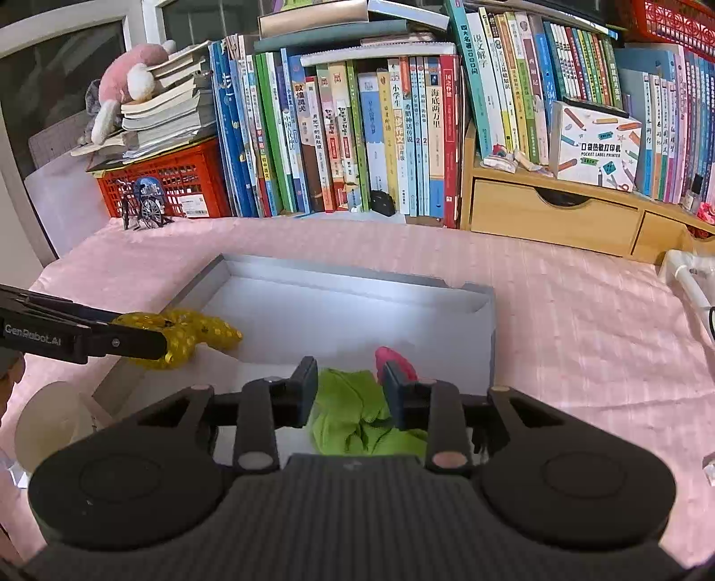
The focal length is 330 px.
Question: Give the depth of point 351,47 relative to the camera. [cm]
Answer: 36.3 centimeters

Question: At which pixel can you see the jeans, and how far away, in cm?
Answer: I can't see the jeans here.

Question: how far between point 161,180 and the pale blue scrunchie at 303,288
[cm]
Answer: There isn't a pale blue scrunchie in this view.

Question: How far back from the lens is point 464,162? [cm]
Answer: 38.0 centimeters

